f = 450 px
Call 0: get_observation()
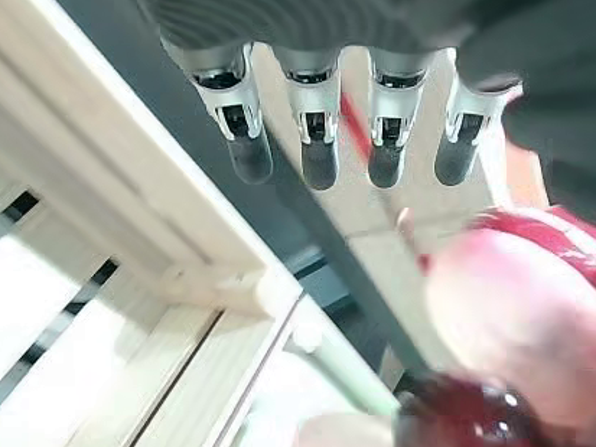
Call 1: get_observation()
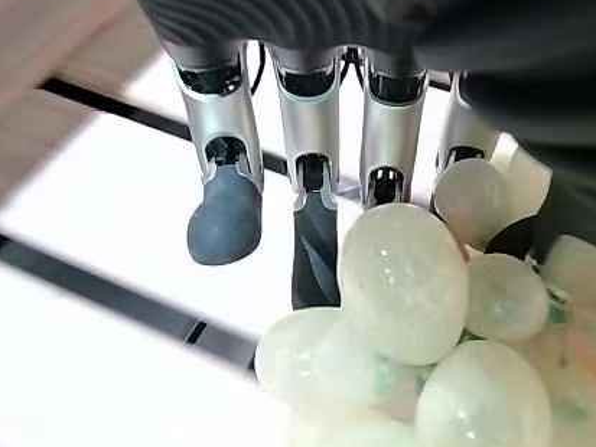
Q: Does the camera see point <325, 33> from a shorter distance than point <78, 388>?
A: yes
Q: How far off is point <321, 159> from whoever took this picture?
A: 12.8 centimetres
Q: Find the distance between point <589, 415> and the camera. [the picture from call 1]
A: 7.9 centimetres
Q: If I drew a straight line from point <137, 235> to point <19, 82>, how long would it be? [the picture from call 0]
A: 13.5 centimetres
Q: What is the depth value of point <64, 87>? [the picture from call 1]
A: 24.3 centimetres
